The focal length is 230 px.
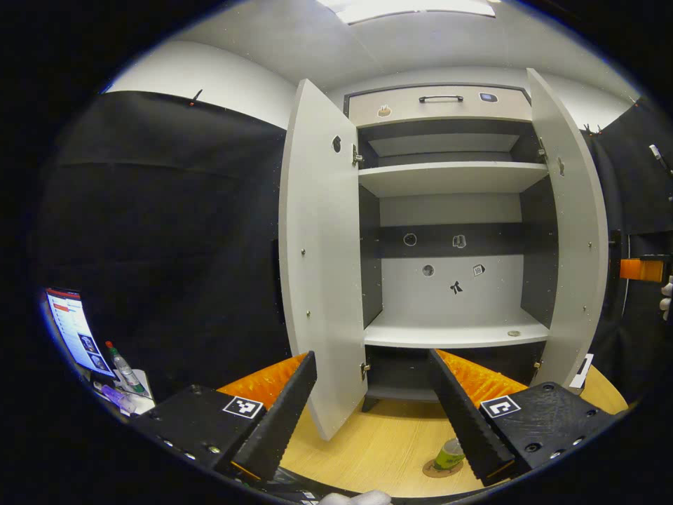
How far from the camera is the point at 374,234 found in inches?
27.06

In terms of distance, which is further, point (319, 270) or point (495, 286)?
point (495, 286)

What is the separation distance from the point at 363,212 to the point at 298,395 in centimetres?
54.4

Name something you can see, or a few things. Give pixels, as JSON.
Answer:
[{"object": "round coaster", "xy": [435, 468]}]

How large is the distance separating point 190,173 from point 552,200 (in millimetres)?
1219

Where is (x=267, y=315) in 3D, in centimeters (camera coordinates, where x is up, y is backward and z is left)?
(-36.6, -108.4, 36.7)

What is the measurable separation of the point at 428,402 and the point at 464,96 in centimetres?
92.2

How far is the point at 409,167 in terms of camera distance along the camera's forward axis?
0.461 m

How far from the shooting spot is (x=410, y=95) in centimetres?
43.7

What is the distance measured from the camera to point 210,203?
85.4 cm

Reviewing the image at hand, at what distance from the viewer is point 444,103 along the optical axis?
1.311ft

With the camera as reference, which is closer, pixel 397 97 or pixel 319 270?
pixel 319 270

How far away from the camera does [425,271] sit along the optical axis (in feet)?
2.275

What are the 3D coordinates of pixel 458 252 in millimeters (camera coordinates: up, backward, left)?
(0, -647, -393)

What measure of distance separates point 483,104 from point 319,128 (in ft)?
1.399

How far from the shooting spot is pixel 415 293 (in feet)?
2.325

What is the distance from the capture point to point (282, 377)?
0.376 ft

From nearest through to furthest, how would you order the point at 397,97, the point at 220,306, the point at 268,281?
the point at 397,97 < the point at 220,306 < the point at 268,281
